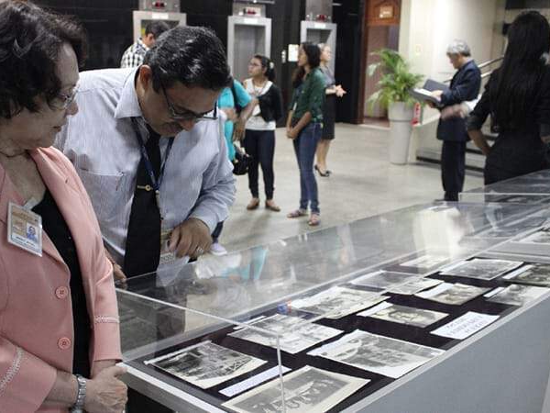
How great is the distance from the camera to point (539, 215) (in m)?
2.93

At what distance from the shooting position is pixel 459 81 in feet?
20.8

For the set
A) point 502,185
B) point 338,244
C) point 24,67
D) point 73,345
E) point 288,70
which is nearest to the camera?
point 24,67

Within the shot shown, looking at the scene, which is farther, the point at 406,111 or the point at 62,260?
the point at 406,111

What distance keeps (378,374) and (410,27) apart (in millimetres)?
9487

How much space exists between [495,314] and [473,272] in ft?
1.55

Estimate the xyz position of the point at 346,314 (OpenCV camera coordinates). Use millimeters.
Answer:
(212, 318, 1871)

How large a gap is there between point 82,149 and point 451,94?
5.16 meters

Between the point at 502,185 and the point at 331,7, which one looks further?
the point at 331,7

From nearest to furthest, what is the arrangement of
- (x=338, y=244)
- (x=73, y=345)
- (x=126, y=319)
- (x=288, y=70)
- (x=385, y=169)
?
1. (x=73, y=345)
2. (x=126, y=319)
3. (x=338, y=244)
4. (x=385, y=169)
5. (x=288, y=70)

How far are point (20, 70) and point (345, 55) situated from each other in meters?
13.8

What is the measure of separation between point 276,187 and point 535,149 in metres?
4.29

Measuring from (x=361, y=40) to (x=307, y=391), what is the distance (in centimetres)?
1357

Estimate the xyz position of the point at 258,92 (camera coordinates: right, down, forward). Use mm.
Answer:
(-162, -1146, 6319)

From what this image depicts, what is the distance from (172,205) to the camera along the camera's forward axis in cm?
191

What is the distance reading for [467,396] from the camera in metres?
1.66

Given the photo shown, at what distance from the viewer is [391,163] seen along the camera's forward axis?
31.4 feet

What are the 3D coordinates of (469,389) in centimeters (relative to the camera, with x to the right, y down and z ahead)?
(51, 48, 167)

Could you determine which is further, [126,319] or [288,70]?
[288,70]

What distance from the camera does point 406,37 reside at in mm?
10216

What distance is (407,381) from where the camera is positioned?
1423 mm

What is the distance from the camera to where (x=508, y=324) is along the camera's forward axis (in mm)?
1796

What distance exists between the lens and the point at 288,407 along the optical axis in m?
1.30
